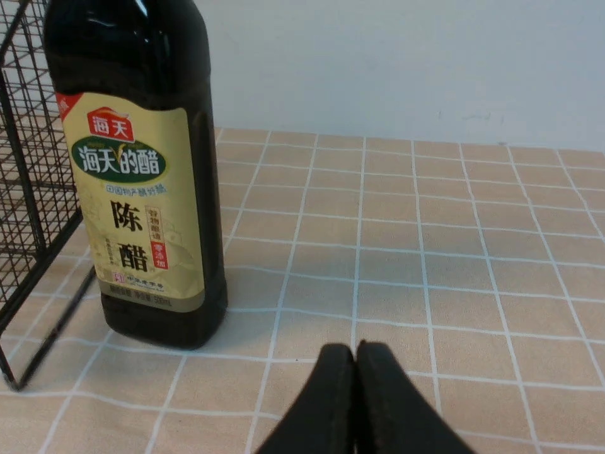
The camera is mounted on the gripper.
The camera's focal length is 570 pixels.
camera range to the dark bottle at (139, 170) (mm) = 251
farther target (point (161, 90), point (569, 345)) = point (569, 345)
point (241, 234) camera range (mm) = 437
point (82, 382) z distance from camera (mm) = 309
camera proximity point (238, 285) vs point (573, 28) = point (238, 285)
